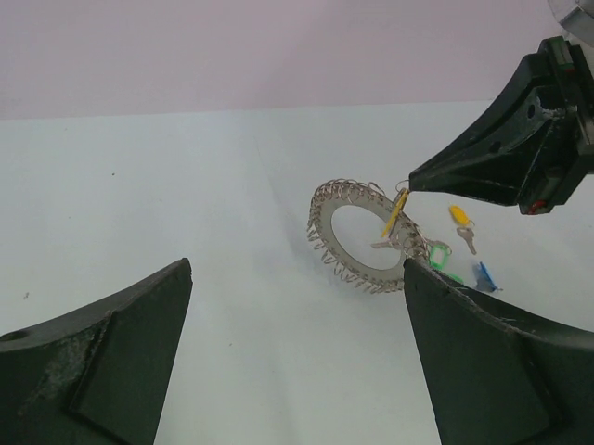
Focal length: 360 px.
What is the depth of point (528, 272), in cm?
53.0
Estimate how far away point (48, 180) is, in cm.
52.9
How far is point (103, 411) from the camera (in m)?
0.084
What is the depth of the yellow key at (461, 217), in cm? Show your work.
True size: about 4.3 cm
Opposite edges: (451, 205), (467, 225)
Apparent size = sqrt((467 - 451)^2 + (225 - 205)^2) = 26 px
Depth = focal length * true size / apparent size = 360 * 4.3 / 26 = 59.5 cm
